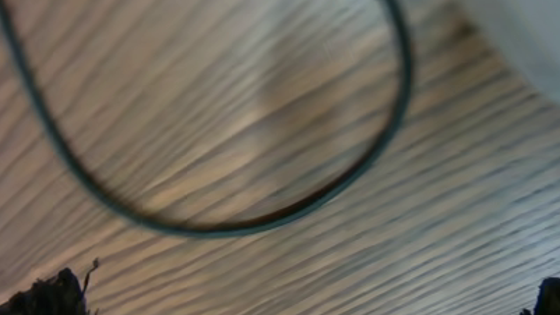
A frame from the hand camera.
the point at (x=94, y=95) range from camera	19 centimeters
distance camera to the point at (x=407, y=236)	18 centimeters
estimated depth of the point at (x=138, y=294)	23 centimeters
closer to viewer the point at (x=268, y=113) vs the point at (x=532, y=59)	the point at (x=532, y=59)
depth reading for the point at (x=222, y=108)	18 centimeters
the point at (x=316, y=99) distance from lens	16 centimeters
